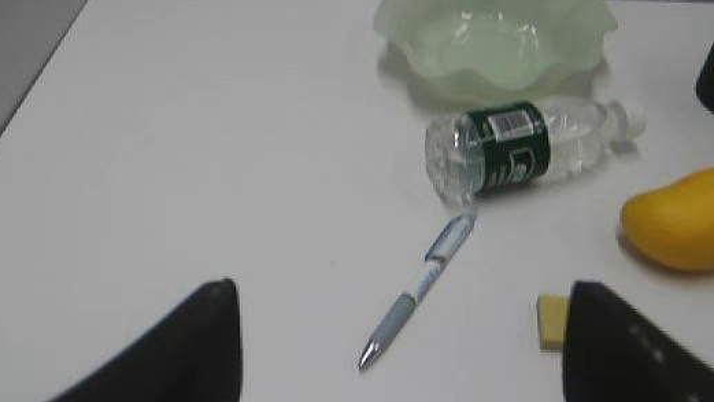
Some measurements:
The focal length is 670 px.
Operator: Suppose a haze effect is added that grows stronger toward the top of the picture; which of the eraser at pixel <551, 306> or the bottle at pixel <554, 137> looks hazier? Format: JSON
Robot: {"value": "the bottle"}
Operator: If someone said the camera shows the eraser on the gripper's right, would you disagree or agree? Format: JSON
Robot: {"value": "agree"}
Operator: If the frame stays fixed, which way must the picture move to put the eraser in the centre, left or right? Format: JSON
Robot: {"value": "left"}
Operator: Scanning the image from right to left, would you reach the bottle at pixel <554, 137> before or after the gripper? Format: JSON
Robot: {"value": "before"}
